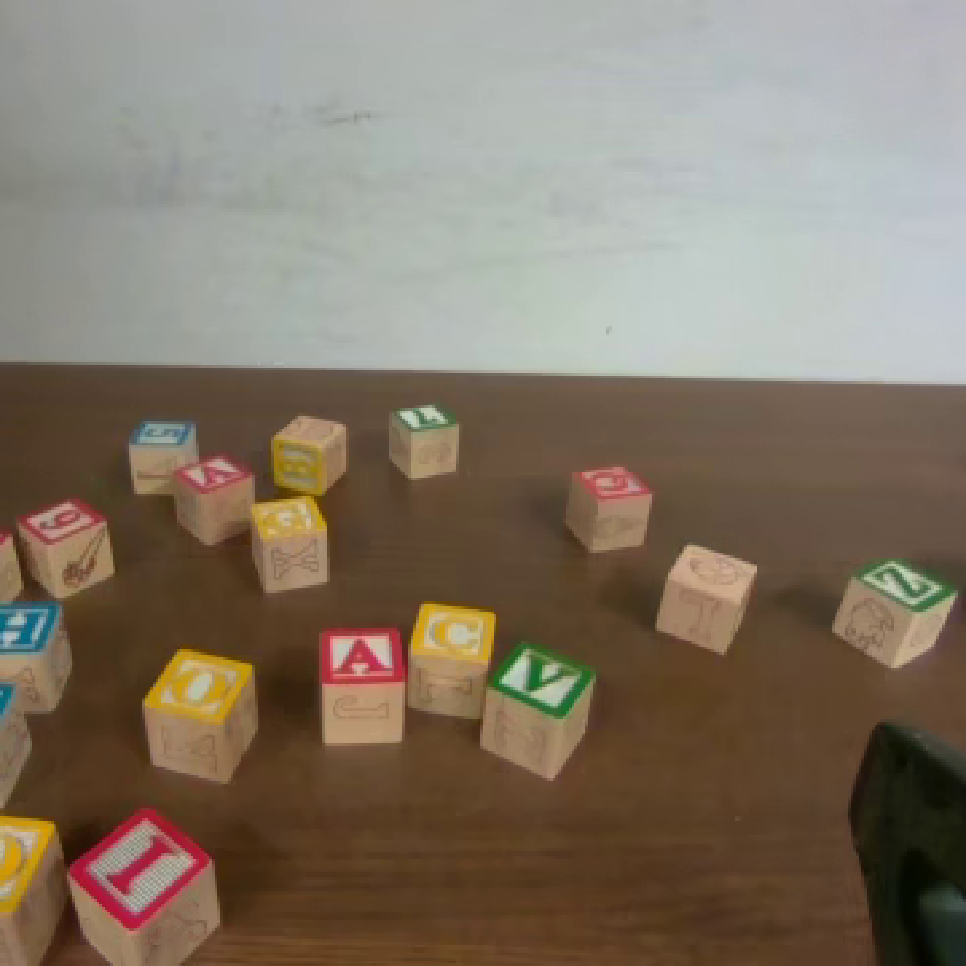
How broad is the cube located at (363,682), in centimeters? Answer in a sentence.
The cube located at (363,682) measures 2.8 cm across.
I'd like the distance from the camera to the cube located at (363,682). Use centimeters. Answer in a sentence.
Along the camera's viewing axis, the cube located at (363,682) is 31.0 cm out.
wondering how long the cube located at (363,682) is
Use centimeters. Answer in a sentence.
The overall length of the cube located at (363,682) works out to 4.1 cm.
